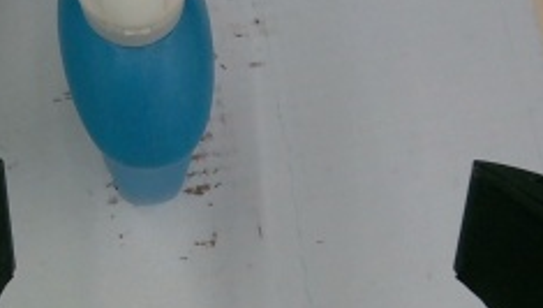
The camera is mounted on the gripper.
**Question:** Is the gap between the camera and point column 326, row 262 smaller than 800 millimeters?
**Answer:** yes

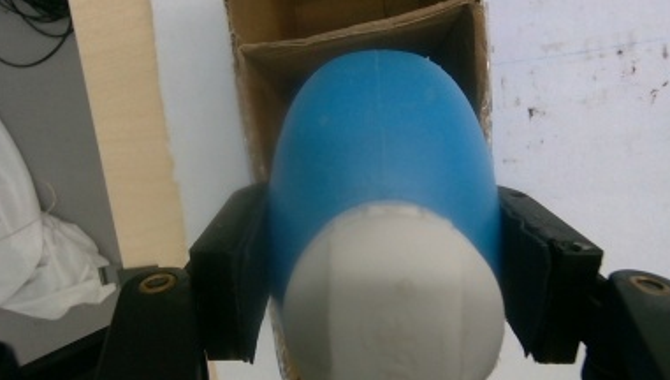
**Question:** Is the gap between the camera and point column 662, row 159 smaller than 670 millimeters?
**Answer:** yes

